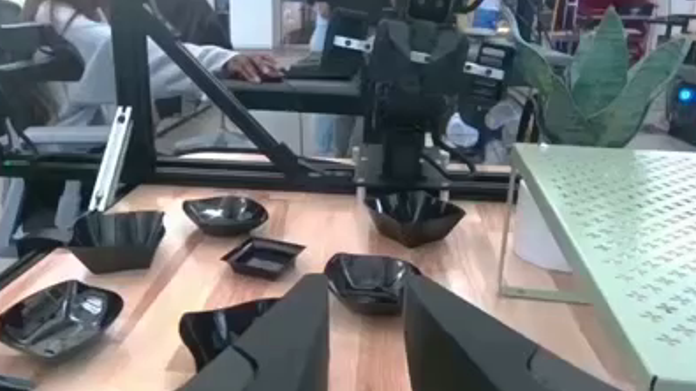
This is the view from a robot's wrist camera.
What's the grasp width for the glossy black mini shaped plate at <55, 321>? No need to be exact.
8 cm wide.
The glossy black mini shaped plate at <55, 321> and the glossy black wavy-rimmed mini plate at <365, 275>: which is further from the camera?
The glossy black wavy-rimmed mini plate.
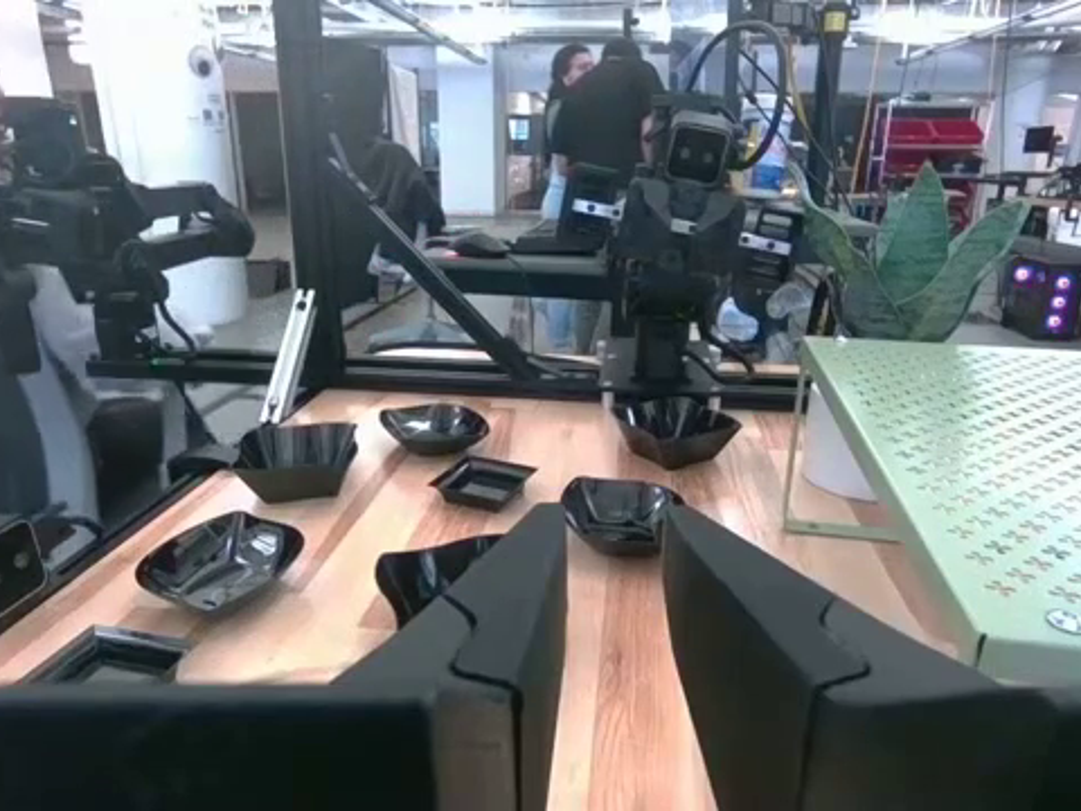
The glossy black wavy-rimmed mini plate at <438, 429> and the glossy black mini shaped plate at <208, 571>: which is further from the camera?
The glossy black wavy-rimmed mini plate.
